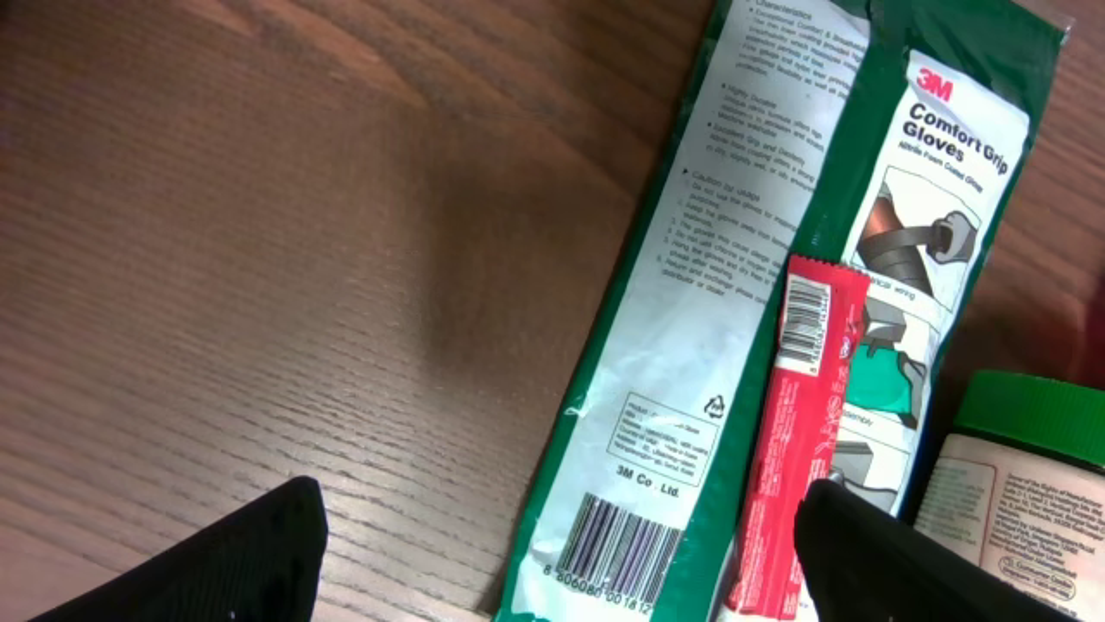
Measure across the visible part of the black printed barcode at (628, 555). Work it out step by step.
Physical size ≈ 3.5 cm
Opposite edges: (571, 532), (667, 571)
Apparent size = √((667 - 571)² + (571 - 532)²) = 104 px
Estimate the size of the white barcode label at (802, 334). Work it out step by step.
Physical size ≈ 3.2 cm
Opposite edges: (797, 372), (810, 281)
Apparent size = √((810 - 797)² + (372 - 281)²) = 92 px
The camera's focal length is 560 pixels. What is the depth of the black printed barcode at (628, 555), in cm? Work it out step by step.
Distance = focal length · physical size / apparent size = 560 · 3.5 / 104 = 18.8 cm
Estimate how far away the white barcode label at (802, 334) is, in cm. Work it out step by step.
Distance = focal length · physical size / apparent size = 560 · 3.2 / 92 = 19.5 cm
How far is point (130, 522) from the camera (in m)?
0.182
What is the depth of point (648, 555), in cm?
19.1
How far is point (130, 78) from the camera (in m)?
0.181
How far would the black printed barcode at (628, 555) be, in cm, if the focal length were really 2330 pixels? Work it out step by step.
Distance = focal length · physical size / apparent size = 2330 · 3.5 / 104 = 78.4 cm
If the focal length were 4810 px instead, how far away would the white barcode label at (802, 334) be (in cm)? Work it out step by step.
Distance = focal length · physical size / apparent size = 4810 · 3.2 / 92 = 167.3 cm
